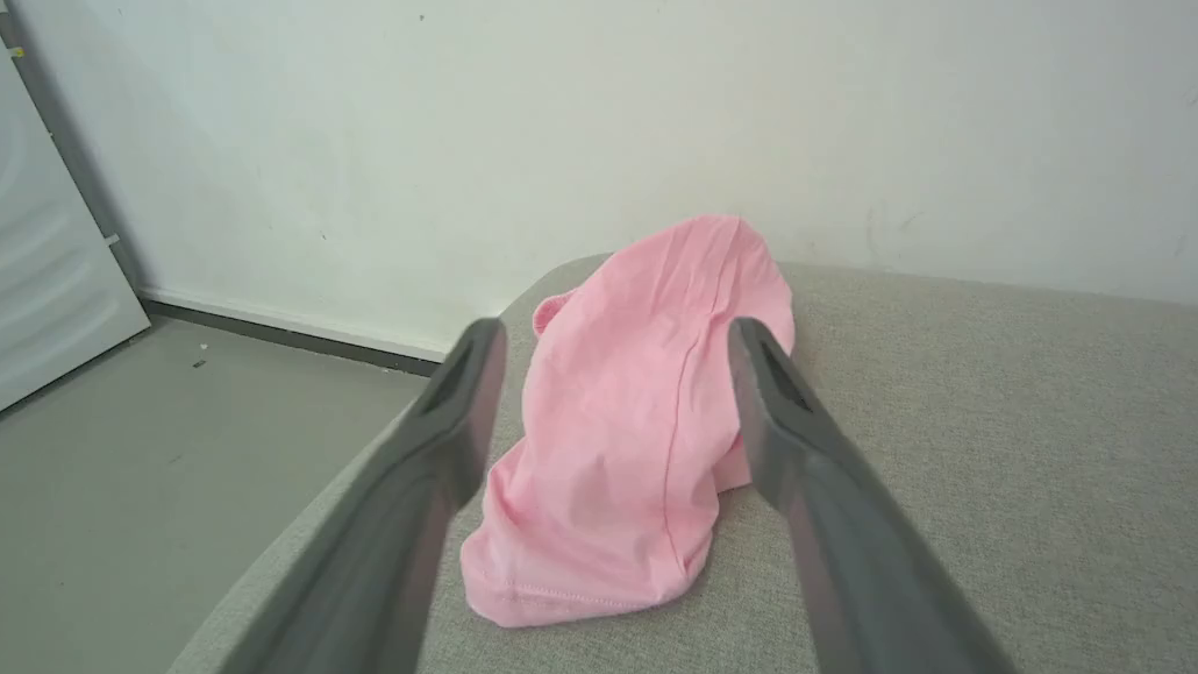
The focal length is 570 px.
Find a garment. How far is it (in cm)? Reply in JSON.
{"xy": [586, 548], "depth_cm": 23.6}
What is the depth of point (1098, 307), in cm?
39.5
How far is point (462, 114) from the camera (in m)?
0.73
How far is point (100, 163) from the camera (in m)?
1.16
